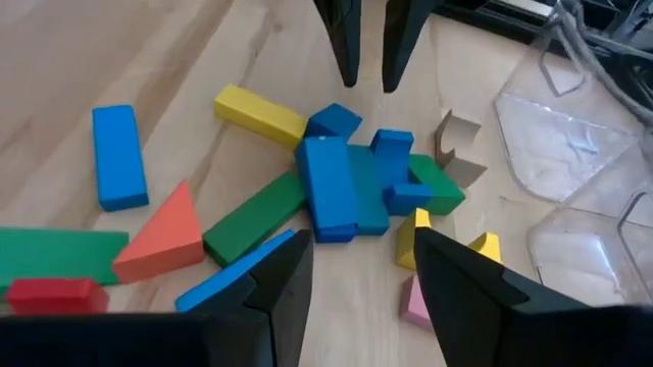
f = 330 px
Q: After going 140 mm forward, am I still short of the blue block at (328, 189)? Return JSON.
A: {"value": false}
Q: Must the end effector translate rightward to align with the orange wedge at (163, 234)? Return JSON.
A: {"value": false}
Q: how do i move the hand so it points straight at the yellow bar at (259, 112), left/right and up/down
[millimeters] Roughly is fine. Return JSON. Use signs: + is left and down.
A: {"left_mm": 64, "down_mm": -18}
Q: Is the blue block at (328, 189) positioned to the left or right of the gripper in this frame? Return JSON.
A: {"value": "left"}
Q: Determine the axial distance between the fingertips and the yellow bar at (259, 112). [millimeters] Roughly is fine. Return JSON.
A: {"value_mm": 160}
Q: Tell me how much farther the gripper must advance to line up with the orange wedge at (163, 234). [millimeters] Roughly is fine. Return JSON.
A: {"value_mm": 54}
